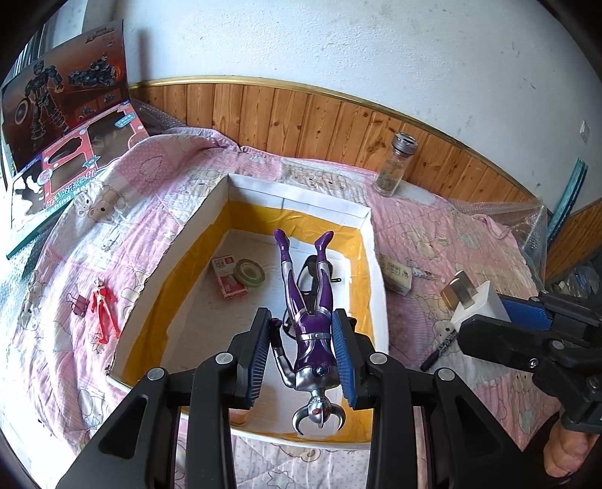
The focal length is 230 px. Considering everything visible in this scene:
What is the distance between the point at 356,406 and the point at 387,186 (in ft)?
2.108

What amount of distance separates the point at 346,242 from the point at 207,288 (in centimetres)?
23.5

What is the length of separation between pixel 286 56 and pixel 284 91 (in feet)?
0.354

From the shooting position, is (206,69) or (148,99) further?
(148,99)

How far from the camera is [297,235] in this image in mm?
390

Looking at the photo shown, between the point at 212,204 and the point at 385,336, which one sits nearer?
the point at 385,336

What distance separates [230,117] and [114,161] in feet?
1.202

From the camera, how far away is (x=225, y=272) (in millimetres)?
332

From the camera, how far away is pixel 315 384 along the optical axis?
10.3 cm

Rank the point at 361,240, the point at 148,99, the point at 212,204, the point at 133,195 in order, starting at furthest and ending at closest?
1. the point at 148,99
2. the point at 133,195
3. the point at 361,240
4. the point at 212,204

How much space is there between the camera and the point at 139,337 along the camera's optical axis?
0.169 metres

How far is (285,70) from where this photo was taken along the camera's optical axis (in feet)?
1.557

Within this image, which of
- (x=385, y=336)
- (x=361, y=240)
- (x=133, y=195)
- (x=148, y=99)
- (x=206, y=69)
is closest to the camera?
(x=385, y=336)

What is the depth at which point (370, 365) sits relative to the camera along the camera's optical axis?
2.96 inches

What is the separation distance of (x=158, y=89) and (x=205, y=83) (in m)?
0.178

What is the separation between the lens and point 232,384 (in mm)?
70

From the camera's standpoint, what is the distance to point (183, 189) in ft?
1.553

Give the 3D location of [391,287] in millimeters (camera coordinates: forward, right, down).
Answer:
(386, 161, 59)

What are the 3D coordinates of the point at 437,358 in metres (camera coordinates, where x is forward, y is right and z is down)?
(0.301, 0.224, 0.168)

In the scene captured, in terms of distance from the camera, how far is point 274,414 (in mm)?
226

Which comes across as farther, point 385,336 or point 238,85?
point 238,85

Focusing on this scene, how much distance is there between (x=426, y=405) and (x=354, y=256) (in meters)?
0.315

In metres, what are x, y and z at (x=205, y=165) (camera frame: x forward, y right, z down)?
(0.558, -0.259, -0.243)
